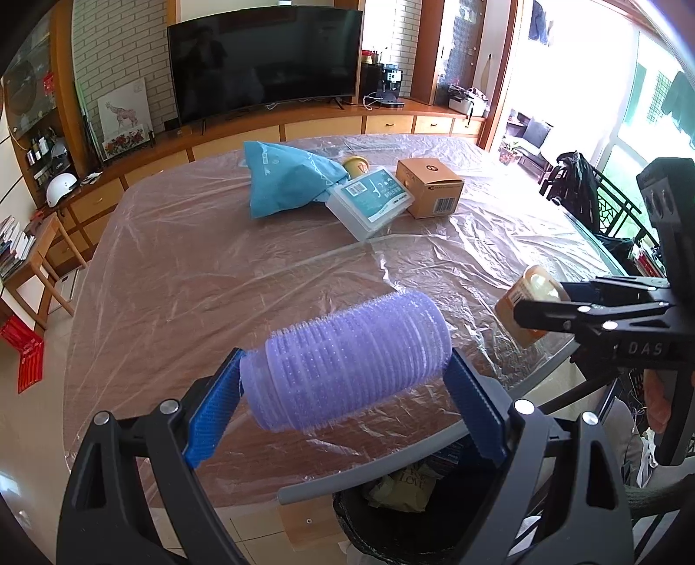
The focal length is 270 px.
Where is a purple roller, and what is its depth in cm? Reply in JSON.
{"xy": [317, 371], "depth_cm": 8.5}
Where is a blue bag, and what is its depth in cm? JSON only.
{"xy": [288, 177], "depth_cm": 24.5}
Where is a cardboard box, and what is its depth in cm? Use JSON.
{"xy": [435, 187], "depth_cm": 24.9}
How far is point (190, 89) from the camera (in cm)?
106.6
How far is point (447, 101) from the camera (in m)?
1.958
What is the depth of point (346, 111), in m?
1.505
